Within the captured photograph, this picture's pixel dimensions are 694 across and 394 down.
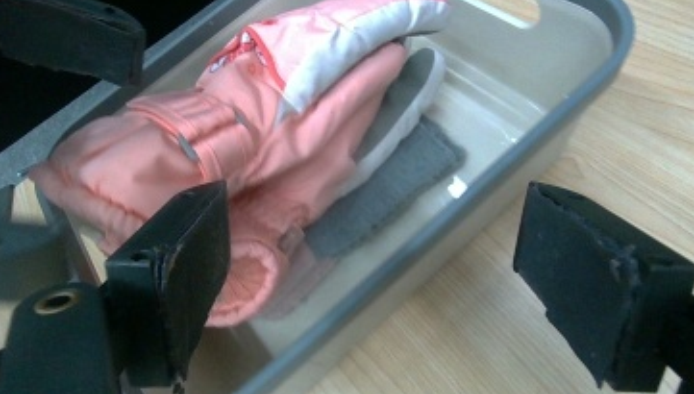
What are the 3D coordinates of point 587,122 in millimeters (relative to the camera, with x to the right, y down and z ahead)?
(145, -45, 256)

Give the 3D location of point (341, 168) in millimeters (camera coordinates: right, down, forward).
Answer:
(-3, -14, 202)

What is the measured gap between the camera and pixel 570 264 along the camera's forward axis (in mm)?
83

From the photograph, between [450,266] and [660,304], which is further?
[450,266]

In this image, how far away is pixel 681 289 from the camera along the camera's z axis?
68 millimetres

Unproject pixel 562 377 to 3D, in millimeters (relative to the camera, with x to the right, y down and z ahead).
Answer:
(102, 86, 201)

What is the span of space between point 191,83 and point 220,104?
0.122 meters

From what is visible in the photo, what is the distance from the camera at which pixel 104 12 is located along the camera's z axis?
0.351 feet

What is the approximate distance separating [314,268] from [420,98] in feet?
0.375

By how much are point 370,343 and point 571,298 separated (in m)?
0.159

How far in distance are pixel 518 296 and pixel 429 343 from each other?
0.171 ft

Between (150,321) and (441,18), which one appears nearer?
(150,321)

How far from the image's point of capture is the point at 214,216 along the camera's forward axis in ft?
0.288

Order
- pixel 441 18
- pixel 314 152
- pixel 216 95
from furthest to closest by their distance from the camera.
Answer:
pixel 441 18 > pixel 314 152 > pixel 216 95

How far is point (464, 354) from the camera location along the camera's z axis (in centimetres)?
21.5

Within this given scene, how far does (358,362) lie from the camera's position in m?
0.225

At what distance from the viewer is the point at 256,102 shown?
162mm

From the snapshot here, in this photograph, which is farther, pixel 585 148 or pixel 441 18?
pixel 585 148

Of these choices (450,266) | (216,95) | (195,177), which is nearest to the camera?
(195,177)

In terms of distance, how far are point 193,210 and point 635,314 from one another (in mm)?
80

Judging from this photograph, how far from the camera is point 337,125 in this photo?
18.5cm

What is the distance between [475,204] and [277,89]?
92mm

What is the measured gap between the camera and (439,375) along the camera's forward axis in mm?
213
